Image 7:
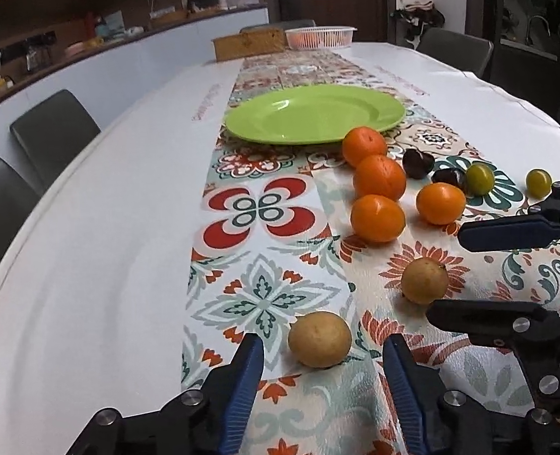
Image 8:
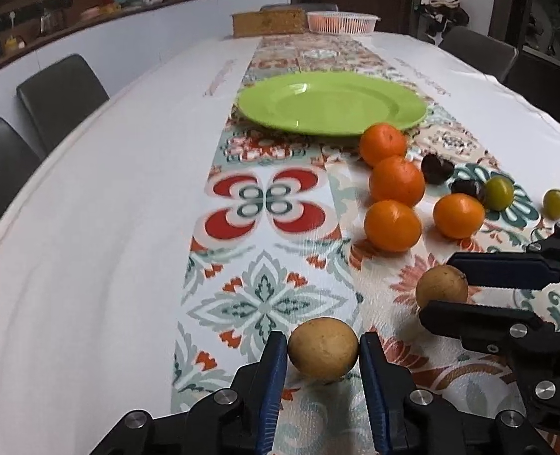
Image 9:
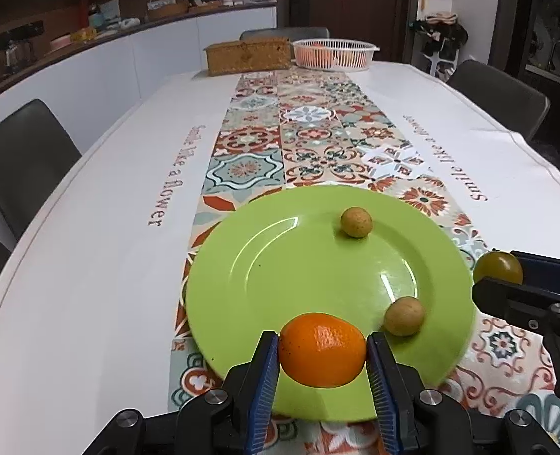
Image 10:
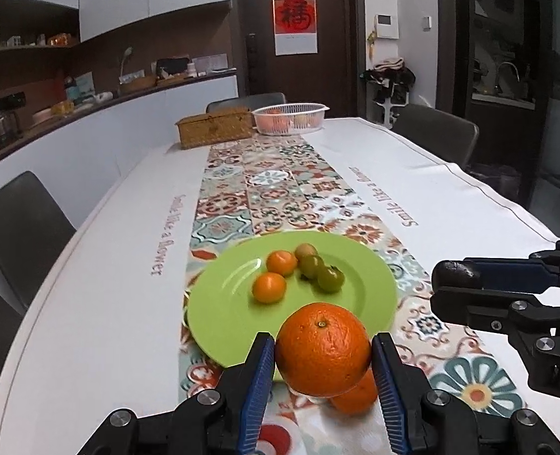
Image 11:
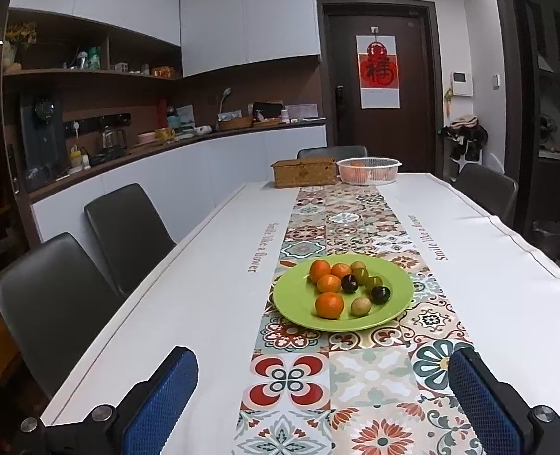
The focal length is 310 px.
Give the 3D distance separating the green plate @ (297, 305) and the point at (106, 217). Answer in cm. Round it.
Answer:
93
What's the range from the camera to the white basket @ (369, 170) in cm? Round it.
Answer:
110
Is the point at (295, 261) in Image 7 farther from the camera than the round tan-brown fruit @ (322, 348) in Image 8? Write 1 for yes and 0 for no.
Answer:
1
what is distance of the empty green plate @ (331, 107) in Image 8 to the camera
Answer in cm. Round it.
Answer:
34
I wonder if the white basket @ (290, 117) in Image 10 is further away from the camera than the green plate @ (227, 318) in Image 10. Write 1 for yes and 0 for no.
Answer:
1
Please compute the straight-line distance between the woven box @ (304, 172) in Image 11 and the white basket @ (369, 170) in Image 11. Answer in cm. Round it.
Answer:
26
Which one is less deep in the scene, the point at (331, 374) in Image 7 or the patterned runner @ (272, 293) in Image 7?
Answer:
point at (331, 374) in Image 7
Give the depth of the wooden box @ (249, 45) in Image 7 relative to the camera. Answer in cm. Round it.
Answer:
96
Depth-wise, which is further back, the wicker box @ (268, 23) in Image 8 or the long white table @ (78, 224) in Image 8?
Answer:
wicker box
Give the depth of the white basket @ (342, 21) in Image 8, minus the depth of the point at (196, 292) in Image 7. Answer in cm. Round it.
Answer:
68
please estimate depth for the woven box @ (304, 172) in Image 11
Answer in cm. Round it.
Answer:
120
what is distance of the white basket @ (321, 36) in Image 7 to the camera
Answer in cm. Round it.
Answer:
93
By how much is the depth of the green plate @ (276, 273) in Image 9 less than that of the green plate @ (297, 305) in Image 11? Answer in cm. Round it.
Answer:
20
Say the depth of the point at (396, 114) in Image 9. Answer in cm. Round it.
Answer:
51
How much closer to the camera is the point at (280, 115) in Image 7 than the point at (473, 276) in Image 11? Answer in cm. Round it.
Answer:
7
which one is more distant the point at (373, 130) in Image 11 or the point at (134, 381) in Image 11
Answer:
point at (373, 130) in Image 11
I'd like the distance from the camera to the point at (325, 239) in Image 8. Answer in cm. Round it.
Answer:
19
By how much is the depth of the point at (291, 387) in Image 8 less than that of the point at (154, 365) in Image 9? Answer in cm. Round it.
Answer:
7
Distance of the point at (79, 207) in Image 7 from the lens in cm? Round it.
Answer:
31
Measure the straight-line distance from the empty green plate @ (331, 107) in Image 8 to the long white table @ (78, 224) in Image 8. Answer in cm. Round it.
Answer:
30
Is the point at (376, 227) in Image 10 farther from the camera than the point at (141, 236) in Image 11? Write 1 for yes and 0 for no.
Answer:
0
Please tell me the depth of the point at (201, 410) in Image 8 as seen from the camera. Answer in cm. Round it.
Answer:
7
